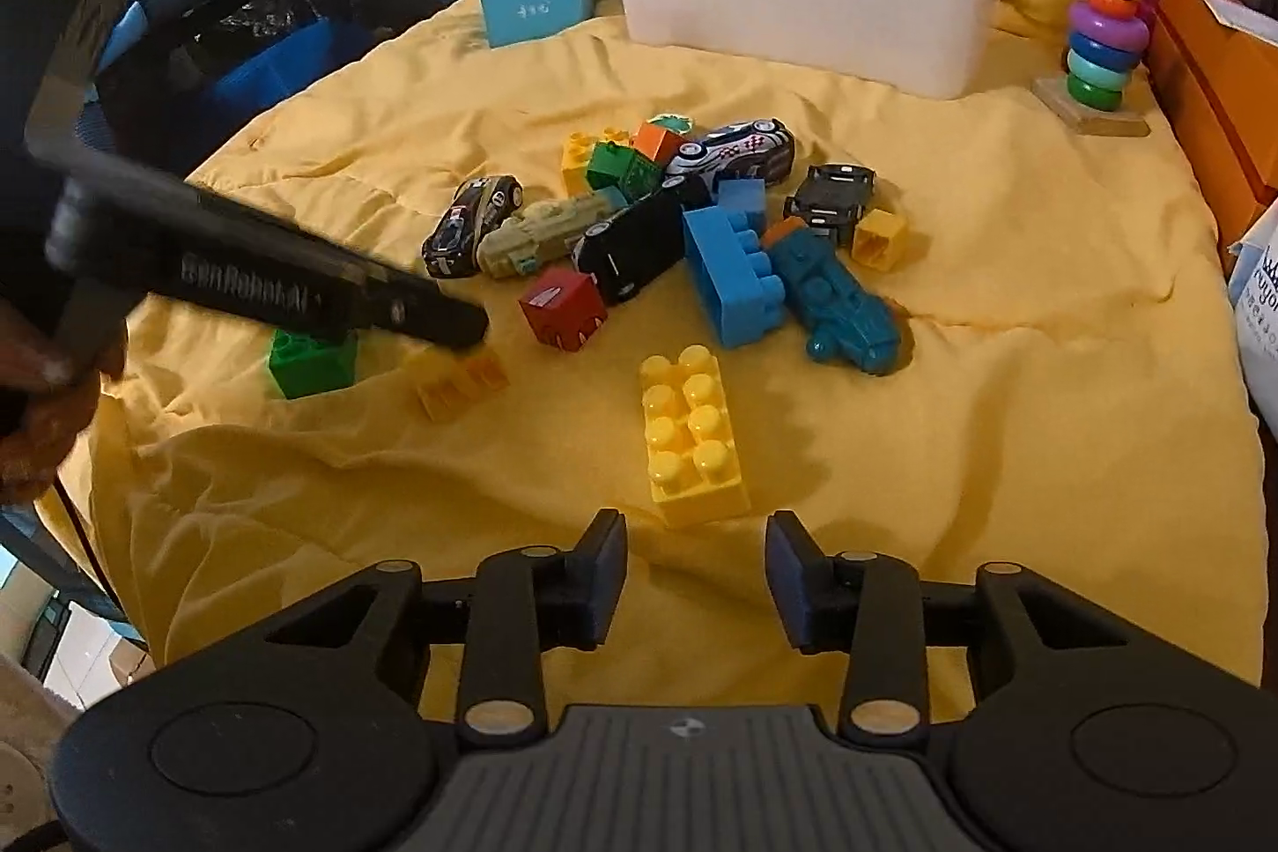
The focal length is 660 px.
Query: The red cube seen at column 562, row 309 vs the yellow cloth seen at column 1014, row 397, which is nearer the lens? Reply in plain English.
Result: Between the red cube seen at column 562, row 309 and the yellow cloth seen at column 1014, row 397, the one more in the foreground is the yellow cloth.
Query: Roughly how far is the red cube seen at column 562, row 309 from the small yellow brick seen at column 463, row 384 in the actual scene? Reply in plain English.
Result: The vector from the red cube seen at column 562, row 309 to the small yellow brick seen at column 463, row 384 has a length of 0.043 m.
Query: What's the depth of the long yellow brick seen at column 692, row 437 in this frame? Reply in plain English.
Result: From where the picture was taken, the long yellow brick seen at column 692, row 437 is about 0.182 m away.
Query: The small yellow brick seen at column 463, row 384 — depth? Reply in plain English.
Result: Along the camera's viewing axis, the small yellow brick seen at column 463, row 384 is 0.219 m out.
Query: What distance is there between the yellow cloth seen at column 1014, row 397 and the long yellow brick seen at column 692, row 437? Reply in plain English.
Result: Going straight from the yellow cloth seen at column 1014, row 397 to the long yellow brick seen at column 692, row 437 covers 0.105 m.
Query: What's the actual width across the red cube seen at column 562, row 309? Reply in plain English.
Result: The red cube seen at column 562, row 309 has a width of 0.029 m.
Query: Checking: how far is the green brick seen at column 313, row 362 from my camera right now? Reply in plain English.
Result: The z-distance from the camera to the green brick seen at column 313, row 362 is 0.221 m.
